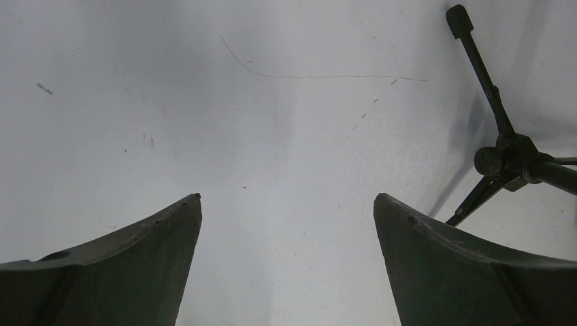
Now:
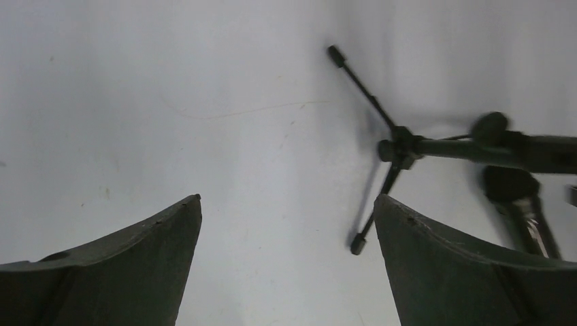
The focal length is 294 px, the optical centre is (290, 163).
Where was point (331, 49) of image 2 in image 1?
[452, 11]
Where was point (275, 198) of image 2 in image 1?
[333, 184]
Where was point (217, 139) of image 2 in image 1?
[280, 104]
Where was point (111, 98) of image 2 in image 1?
[166, 33]
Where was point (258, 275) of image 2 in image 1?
[296, 259]
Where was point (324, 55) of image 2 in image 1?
[441, 18]
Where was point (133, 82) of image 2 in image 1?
[192, 16]
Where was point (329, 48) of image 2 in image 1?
[451, 10]
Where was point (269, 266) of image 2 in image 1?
[310, 253]
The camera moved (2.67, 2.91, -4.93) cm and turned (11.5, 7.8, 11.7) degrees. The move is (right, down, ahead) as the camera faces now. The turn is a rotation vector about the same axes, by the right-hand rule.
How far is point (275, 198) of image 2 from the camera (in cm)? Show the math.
Match in image 1: (333, 184)
Lens distortion: small
With the camera's turn undone = (333, 184) rotated by (-11.5, -7.8, -11.7) degrees = (303, 239)
Shift in y = 239 - 198 = 41 px
Pixels from centre = 239 - 163 = 76 px
Depth = (focal length * move down - pixels from centre * move ahead) / shift = (294 * 2.91 - 76 * (-4.93)) / 41 = (855.54 - (-374.68)) / 41 = 1230.22 / 41 = 30.0 cm
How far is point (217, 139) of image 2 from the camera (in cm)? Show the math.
Match in image 1: (280, 104)
Lens distortion: small
With the camera's turn undone = (280, 104) rotated by (-11.5, -7.8, -11.7) degrees = (234, 170)
Shift in y = 170 - 139 = 31 px
Pixels from centre = 170 - 163 = 7 px
Depth = (focal length * move down - pixels from centre * move ahead) / shift = (294 * 2.91 - 7 * (-4.93)) / 31 = (855.54 - (-34.51)) / 31 = 890.05 / 31 = 28.7 cm
